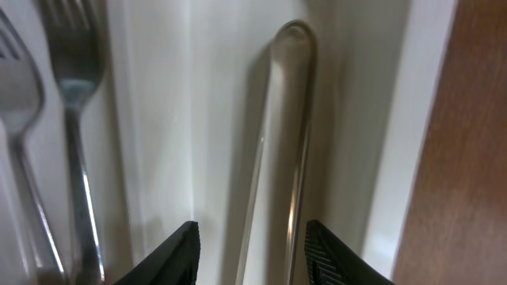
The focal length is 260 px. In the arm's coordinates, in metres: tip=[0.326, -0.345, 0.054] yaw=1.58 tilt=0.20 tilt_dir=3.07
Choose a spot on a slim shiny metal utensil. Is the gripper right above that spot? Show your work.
Slim shiny metal utensil: pixel (21, 97)
Where the gripper would land: (251, 175)
Error right in the image: about -0.119 m
Error up in the image: about 0.045 m
Image right, in the arm's axes = (cos(yaw), sin(yaw)) = (cos(1.58), sin(1.58)) = (-0.009, 1.000)
Image up, in the arm's axes = (-sin(yaw), cos(yaw)) = (-1.000, -0.009)
Move = error right * image right + error up * image up = -0.119 * (-0.009, 1.000) + 0.045 * (-1.000, -0.009) = (-0.044, -0.119) m
New position = tip + move = (0.326, -0.345) + (-0.044, -0.119) = (0.282, -0.464) m
Length of the move = sqrt((-0.044)^2 + (-0.119)^2) = 0.127 m
Lined up (within 0.02 m)? 0.127 >= 0.02, so no
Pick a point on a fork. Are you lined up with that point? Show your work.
Fork: pixel (67, 14)
Where the gripper would land: (251, 175)
Error right in the image: about -0.089 m
Error up in the image: about 0.085 m
Image right, in the arm's axes = (cos(yaw), sin(yaw)) = (cos(1.58), sin(1.58)) = (-0.009, 1.000)
Image up, in the arm's axes = (-sin(yaw), cos(yaw)) = (-1.000, -0.009)
Move = error right * image right + error up * image up = -0.089 * (-0.009, 1.000) + 0.085 * (-1.000, -0.009) = (-0.084, -0.090) m
New position = tip + move = (0.326, -0.345) + (-0.084, -0.090) = (0.242, -0.435) m
Length of the move = sqrt((-0.084)^2 + (-0.090)^2) = 0.123 m
Lined up (within 0.02 m)? 0.123 >= 0.02, so no
